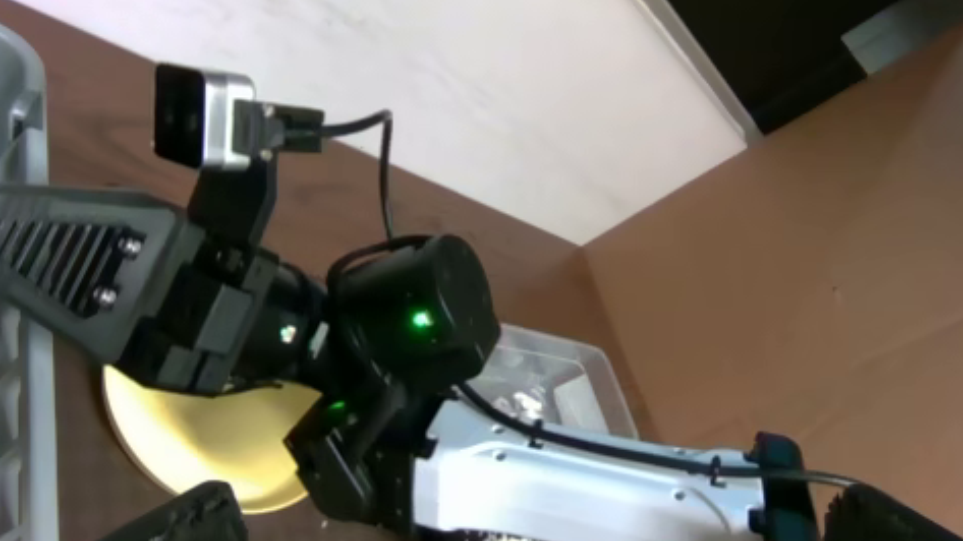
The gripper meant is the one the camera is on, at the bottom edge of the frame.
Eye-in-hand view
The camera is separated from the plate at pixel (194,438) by four hundred forty-eight millimetres.
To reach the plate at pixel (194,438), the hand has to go left.
